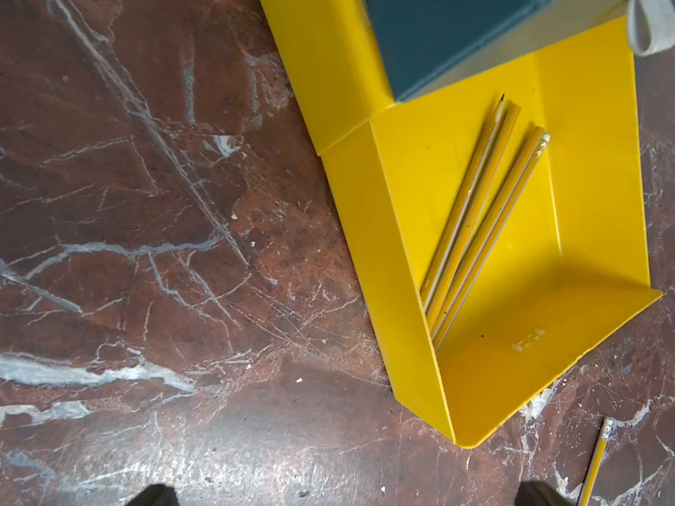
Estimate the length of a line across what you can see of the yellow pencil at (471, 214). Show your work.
Actual span ~ 14.9 cm
Edges: (433, 319), (512, 104)
Span in the image = sqrt((512 - 433)**2 + (319 - 104)**2) = 229 px
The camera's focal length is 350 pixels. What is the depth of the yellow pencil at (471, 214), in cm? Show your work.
Depth = focal length * actual span / span in the image = 350 * 14.9 / 229 = 22.8 cm
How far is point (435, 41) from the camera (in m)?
0.097
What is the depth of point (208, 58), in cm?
17.0
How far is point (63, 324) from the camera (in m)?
0.156
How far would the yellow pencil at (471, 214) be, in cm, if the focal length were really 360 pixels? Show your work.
Depth = focal length * actual span / span in the image = 360 * 14.9 / 229 = 23.4 cm
